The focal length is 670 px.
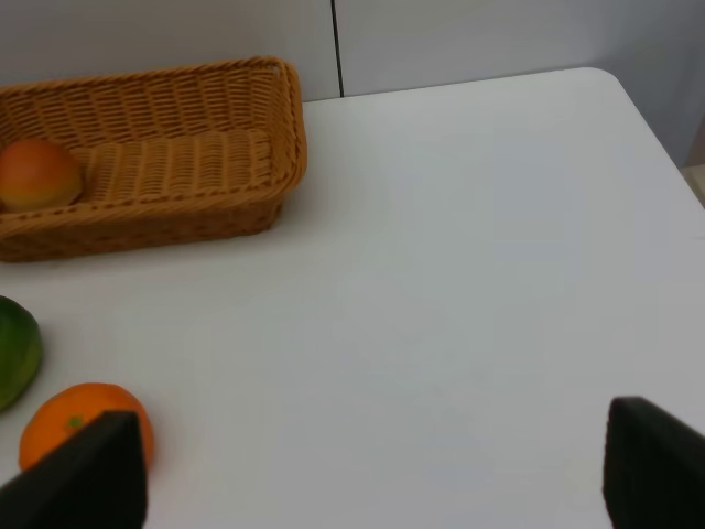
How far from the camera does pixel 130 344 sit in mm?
478

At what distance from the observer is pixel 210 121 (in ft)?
2.099

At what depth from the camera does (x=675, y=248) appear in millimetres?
506

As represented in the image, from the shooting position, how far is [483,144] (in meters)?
0.608

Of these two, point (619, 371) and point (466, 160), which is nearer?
point (619, 371)

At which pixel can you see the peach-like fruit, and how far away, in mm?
(39,174), 542 mm

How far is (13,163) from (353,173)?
27.6 centimetres

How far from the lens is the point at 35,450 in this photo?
0.369 m

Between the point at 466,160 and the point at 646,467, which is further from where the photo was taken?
the point at 466,160

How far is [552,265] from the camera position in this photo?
502mm

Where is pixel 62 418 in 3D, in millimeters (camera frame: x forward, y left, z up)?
(381, 165, -85)

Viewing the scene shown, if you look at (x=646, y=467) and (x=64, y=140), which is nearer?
(x=646, y=467)

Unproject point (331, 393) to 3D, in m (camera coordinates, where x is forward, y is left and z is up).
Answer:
(0.437, 0.016, -0.083)

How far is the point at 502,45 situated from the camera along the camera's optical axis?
2.142 feet

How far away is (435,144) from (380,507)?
0.344m

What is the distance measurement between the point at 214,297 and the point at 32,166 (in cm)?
18.8

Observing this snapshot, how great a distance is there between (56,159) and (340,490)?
0.363 m

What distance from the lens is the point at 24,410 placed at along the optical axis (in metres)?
0.446
